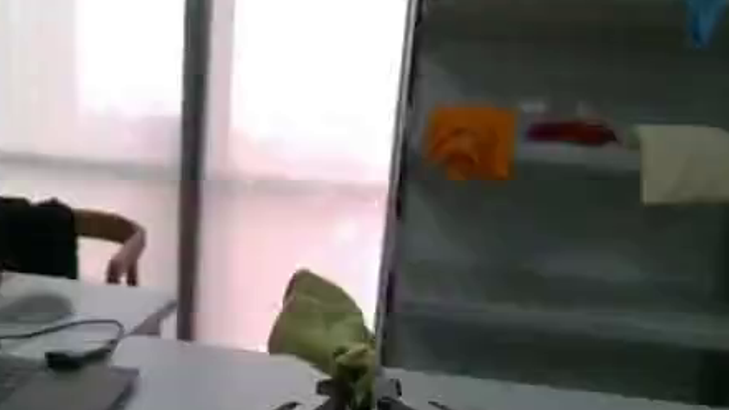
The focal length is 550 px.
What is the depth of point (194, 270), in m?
1.904
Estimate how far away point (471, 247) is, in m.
1.546
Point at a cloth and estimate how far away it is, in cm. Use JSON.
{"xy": [691, 154], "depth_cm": 110.2}
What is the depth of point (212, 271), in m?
1.901
